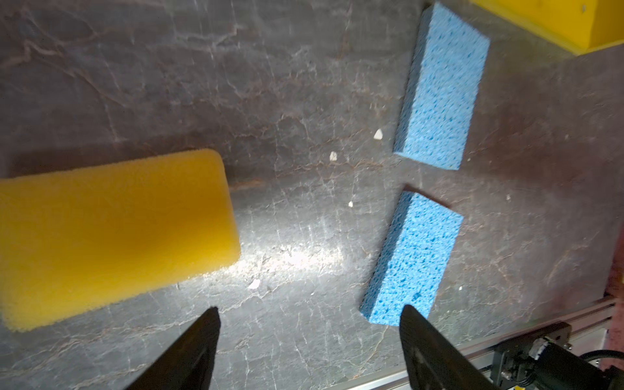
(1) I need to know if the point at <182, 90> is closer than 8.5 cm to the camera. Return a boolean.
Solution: false
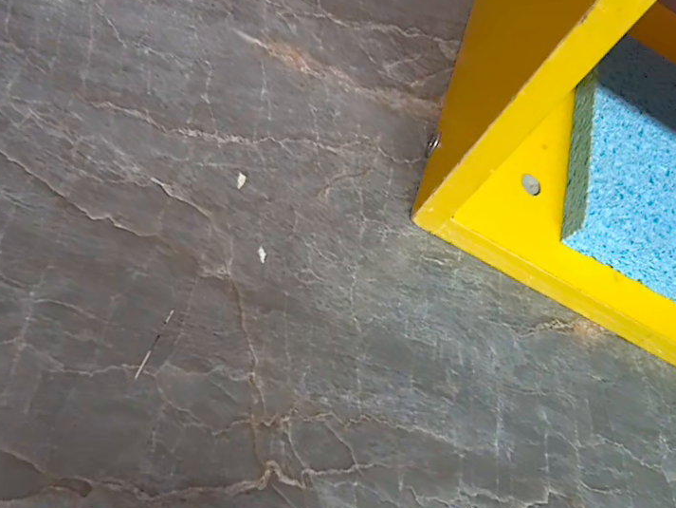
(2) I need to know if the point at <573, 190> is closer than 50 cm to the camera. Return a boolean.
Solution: true
